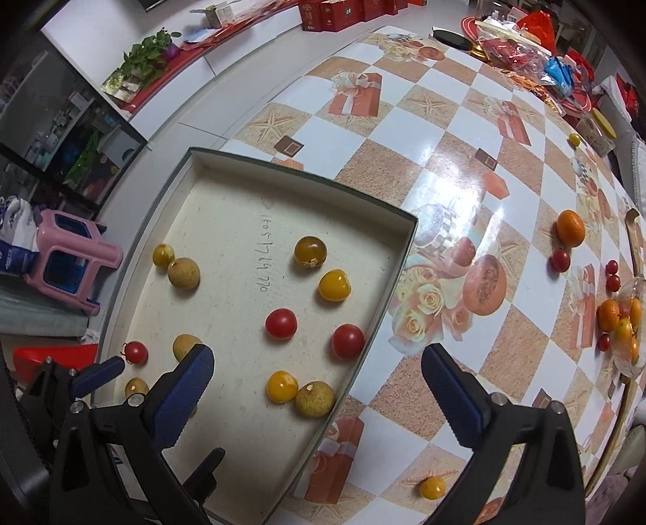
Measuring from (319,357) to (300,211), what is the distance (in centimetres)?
11.3

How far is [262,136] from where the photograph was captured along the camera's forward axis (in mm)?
222

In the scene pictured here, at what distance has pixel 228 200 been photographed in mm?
205

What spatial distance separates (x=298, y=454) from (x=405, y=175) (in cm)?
25.0

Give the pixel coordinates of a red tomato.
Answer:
(560, 259)

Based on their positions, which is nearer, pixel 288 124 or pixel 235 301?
pixel 235 301

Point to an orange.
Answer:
(570, 228)

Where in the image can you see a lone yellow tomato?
(432, 488)

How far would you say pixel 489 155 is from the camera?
19.2 cm

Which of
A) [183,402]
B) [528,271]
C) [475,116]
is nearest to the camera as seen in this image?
[183,402]

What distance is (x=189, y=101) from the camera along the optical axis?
1.028 meters

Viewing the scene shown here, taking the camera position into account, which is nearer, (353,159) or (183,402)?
(183,402)

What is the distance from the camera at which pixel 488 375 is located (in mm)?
152

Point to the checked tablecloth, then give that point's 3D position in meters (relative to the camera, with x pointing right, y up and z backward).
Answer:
[444,162], at (0.122, 0.108, -0.197)

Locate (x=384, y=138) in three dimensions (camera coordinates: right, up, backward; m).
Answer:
(0.065, 0.133, -0.209)

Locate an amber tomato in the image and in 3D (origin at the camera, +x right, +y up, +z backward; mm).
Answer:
[310,251], at (-5, 16, -168)

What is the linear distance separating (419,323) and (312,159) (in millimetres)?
168

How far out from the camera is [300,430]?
16.2cm

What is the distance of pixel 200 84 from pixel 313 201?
1467 mm

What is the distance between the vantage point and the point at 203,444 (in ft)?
0.539

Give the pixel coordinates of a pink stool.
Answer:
(73,263)

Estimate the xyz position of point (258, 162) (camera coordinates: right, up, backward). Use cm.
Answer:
(-4.6, 8.8, -17.8)

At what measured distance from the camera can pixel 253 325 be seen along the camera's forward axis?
18.1 cm
